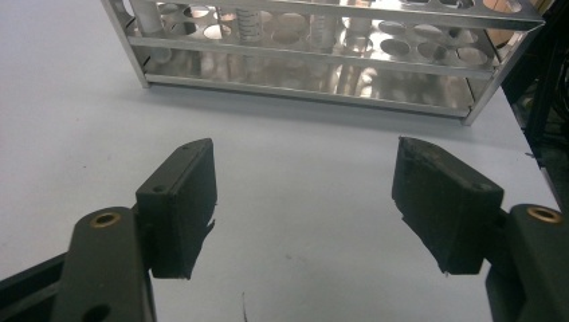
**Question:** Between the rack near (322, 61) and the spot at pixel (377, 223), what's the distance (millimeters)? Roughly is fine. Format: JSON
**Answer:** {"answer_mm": 103}

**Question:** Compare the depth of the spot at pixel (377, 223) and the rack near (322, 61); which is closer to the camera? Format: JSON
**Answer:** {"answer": "spot at pixel (377, 223)"}

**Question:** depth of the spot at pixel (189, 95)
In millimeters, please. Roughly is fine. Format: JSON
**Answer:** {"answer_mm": 220}

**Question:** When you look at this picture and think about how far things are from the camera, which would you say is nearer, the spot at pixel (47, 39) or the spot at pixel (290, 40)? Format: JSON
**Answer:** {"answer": "spot at pixel (290, 40)"}

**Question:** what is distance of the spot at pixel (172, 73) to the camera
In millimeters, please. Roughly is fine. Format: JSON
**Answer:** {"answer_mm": 214}

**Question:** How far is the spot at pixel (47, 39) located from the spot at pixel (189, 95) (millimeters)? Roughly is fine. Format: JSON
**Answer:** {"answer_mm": 169}

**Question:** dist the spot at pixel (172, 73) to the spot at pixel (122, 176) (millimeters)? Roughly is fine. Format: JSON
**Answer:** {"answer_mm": 86}

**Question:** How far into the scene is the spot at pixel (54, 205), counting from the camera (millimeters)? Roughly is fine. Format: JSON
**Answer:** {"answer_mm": 161}

